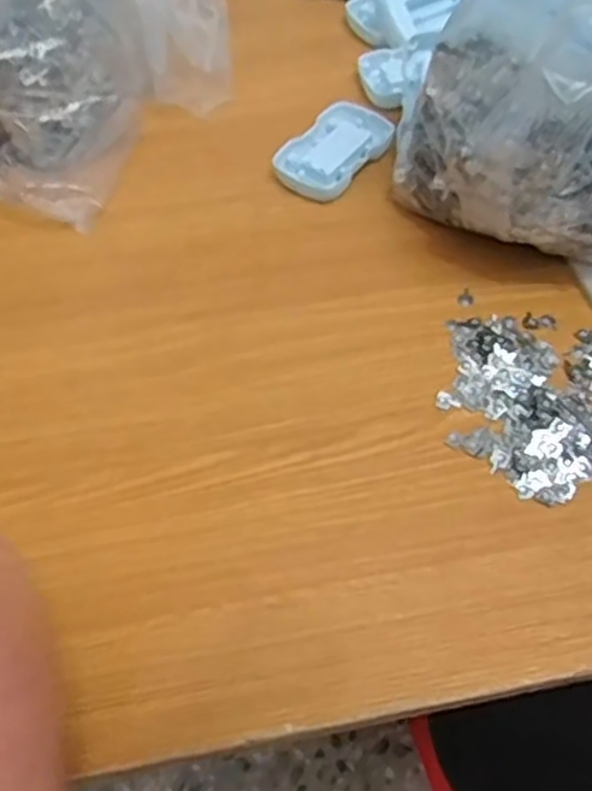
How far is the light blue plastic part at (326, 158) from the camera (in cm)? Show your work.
Endpoints: (290, 190), (374, 111)
Real span ~ 8.3 cm
Span in pixels = sqrt((374 - 290)**2 + (190 - 111)**2) = 115 px
Focal length ~ 800 px
Distance = focal length * real span / span in pixels = 800 * 8.3 / 115 = 57.7 cm
